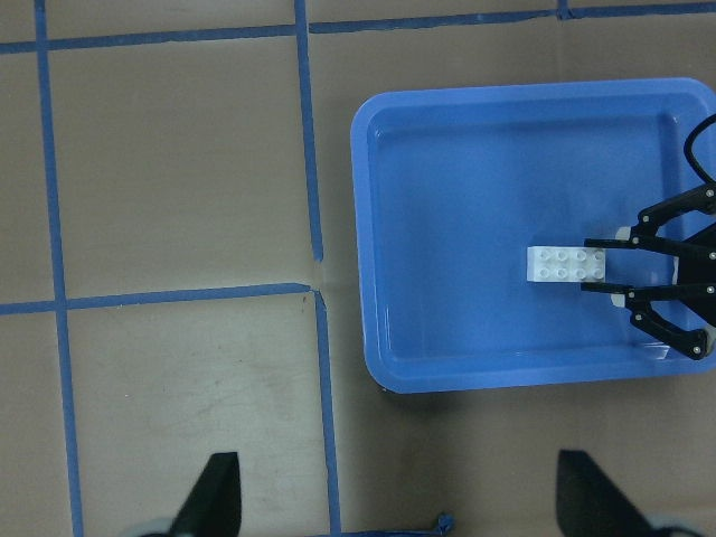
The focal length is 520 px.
Query: Along the viewing direction, how far away is point (338, 72)?
(a) 0.49 m (b) 0.23 m (c) 1.03 m
Result: (a)
Query: distance from point (378, 261) to point (413, 229)?
(a) 0.05 m (b) 0.03 m (c) 0.07 m (d) 0.10 m
Result: (a)
Query: Camera distance of point (378, 261)?
(a) 0.69 m (b) 1.43 m (c) 0.48 m (d) 0.99 m
Result: (c)
Query: Compute the depth of point (468, 432) in camera coordinates.
(a) 0.28 m (b) 0.49 m (c) 0.09 m (d) 0.16 m
Result: (b)
Query: How far away does point (413, 229) sit from the point where this was shot?
(a) 1.26 m (b) 0.79 m (c) 0.49 m
Result: (c)
Query: Checking: how far is point (341, 107) from point (468, 432)?
(a) 0.71 m (b) 1.53 m (c) 0.33 m (d) 3.28 m
Result: (c)
